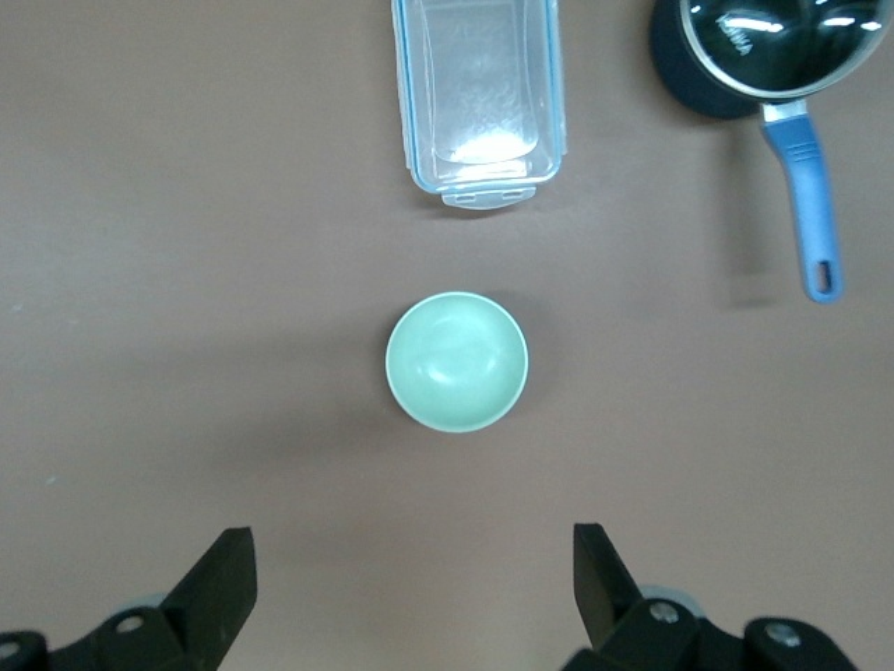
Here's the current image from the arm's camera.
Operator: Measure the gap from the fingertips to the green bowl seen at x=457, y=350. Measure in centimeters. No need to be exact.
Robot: 40
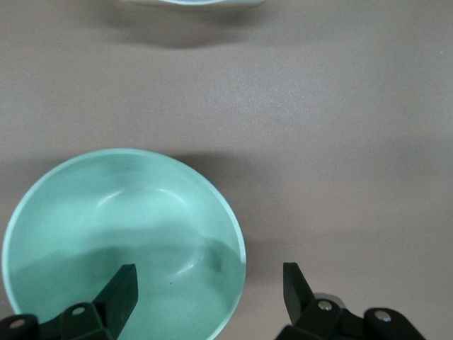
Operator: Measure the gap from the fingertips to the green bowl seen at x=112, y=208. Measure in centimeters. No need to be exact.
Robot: 8
